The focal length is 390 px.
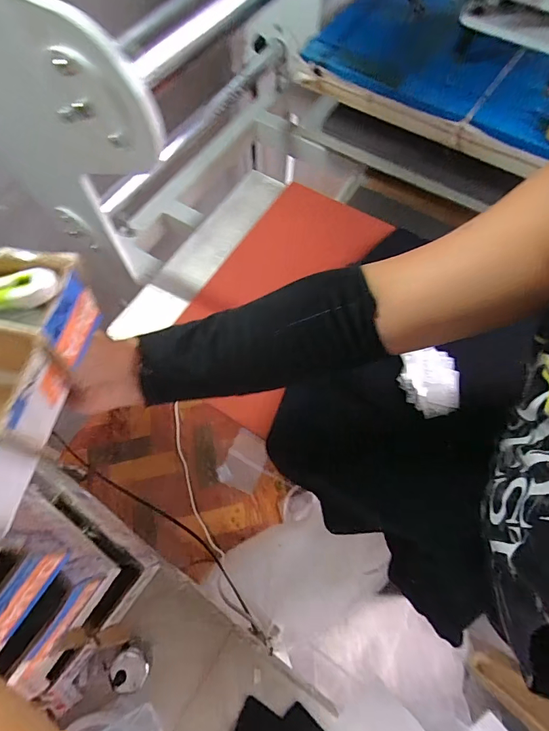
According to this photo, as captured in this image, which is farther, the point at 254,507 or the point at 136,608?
the point at 254,507

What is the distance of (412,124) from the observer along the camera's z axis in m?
0.578

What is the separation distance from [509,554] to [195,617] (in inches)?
15.85

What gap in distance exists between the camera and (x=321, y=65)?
58.2 centimetres

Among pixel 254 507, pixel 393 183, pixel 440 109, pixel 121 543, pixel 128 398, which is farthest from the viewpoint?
pixel 254 507

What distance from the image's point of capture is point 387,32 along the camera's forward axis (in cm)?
63.7

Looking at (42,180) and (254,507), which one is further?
(254,507)

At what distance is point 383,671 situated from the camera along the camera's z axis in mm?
1160

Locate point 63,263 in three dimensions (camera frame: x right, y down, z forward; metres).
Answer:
(-0.153, -0.075, 0.268)

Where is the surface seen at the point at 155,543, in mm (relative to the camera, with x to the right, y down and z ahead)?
(-367, 533, 1219)

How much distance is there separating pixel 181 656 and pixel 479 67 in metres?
0.945

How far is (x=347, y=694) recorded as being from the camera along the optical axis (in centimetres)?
112.0

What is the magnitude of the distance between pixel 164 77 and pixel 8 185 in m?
0.368

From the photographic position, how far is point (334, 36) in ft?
1.978

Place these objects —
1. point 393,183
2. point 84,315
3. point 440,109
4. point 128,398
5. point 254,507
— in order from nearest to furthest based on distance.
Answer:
1. point 84,315
2. point 128,398
3. point 440,109
4. point 393,183
5. point 254,507

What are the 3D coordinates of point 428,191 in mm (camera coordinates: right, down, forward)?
(289, -332, 707)

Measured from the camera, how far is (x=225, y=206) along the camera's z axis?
0.650 m

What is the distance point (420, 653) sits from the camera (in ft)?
3.851

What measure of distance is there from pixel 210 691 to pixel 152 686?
0.233 ft

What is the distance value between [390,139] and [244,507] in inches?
44.06

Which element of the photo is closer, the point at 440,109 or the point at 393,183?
the point at 440,109

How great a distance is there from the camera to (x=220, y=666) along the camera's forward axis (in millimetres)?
521

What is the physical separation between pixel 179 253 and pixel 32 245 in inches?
10.60
